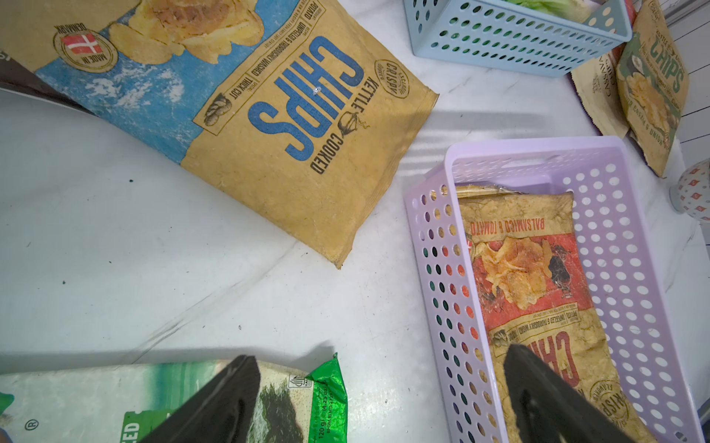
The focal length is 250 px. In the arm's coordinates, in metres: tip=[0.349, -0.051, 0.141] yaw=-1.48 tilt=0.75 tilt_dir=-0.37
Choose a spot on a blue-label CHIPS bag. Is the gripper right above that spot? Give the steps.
Blue-label CHIPS bag: pixel (260, 89)
Where the gripper would land: (310, 314)
Offset right in the image: about -0.050 m
Offset up in the image: about 0.164 m
Image right, in the arm's axes = (cos(yaw), sin(yaw)) = (cos(-1.48), sin(-1.48)) = (0.091, -0.996)
Image up, in the arm's axes = (-sin(yaw), cos(yaw)) = (0.996, 0.091)
Move = offset right * image right + offset up * image up = -0.050 * (0.091, -0.996) + 0.164 * (0.996, 0.091) = (0.159, 0.065) m
Goal = tip + move = (0.349, -0.051) + (0.159, 0.065) = (0.508, 0.014) m
Distance to move = sqrt(0.159^2 + 0.065^2) = 0.172 m
Lined up (within 0.02 m)? 0.172 >= 0.02, so no
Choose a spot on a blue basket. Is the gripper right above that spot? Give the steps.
Blue basket: pixel (499, 34)
Where the gripper would land: (310, 314)
Offset right in the image: about 0.177 m
Offset up in the image: about 0.265 m
Image right, in the arm's axes = (cos(yaw), sin(yaw)) = (cos(-1.48), sin(-1.48)) = (0.091, -0.996)
Image up, in the arm's axes = (-sin(yaw), cos(yaw)) = (0.996, 0.091)
Move = offset right * image right + offset up * image up = 0.177 * (0.091, -0.996) + 0.265 * (0.996, 0.091) = (0.280, -0.152) m
Goal = tip + move = (0.349, -0.051) + (0.280, -0.152) = (0.629, -0.203) m
Distance to move = sqrt(0.280^2 + (-0.152)^2) = 0.319 m
Lined up (within 0.02 m)? 0.319 >= 0.02, so no
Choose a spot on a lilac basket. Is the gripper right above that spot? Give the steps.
Lilac basket: pixel (622, 245)
Where the gripper would land: (310, 314)
Offset right in the image: about 0.331 m
Offset up in the image: about 0.059 m
Image right, in the arm's axes = (cos(yaw), sin(yaw)) = (cos(-1.48), sin(-1.48)) = (0.091, -0.996)
Image up, in the arm's axes = (-sin(yaw), cos(yaw)) = (0.996, 0.091)
Move = offset right * image right + offset up * image up = 0.331 * (0.091, -0.996) + 0.059 * (0.996, 0.091) = (0.089, -0.324) m
Goal = tip + move = (0.349, -0.051) + (0.089, -0.324) = (0.438, -0.375) m
Distance to move = sqrt(0.089^2 + (-0.324)^2) = 0.336 m
Lined up (within 0.02 m)? 0.336 >= 0.02, so no
